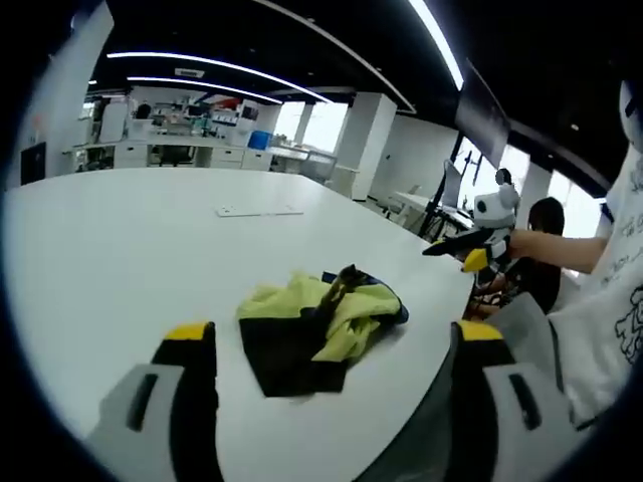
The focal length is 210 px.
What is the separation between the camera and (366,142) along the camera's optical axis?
418.3cm

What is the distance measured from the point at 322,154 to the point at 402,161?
284.1 centimetres

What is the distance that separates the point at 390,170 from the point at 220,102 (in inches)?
219.37

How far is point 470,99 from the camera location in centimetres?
64.3

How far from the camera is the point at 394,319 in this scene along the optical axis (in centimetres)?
29.5

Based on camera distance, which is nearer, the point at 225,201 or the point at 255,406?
the point at 255,406

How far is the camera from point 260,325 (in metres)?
0.230

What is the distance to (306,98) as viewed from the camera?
571.5cm

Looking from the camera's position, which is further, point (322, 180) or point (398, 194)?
point (322, 180)

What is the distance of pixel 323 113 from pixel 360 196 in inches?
116.87

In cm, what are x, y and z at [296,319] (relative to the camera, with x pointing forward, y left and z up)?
(25.2, 4.3, -10.6)

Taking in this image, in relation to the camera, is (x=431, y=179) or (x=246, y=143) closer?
(x=246, y=143)

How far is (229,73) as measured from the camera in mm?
4166

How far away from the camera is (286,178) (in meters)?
1.174

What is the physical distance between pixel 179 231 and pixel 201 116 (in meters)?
6.405

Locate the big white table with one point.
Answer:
(131, 251)

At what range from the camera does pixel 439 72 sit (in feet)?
7.669

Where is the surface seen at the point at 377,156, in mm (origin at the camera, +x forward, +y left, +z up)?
(4605, -1078, 1858)
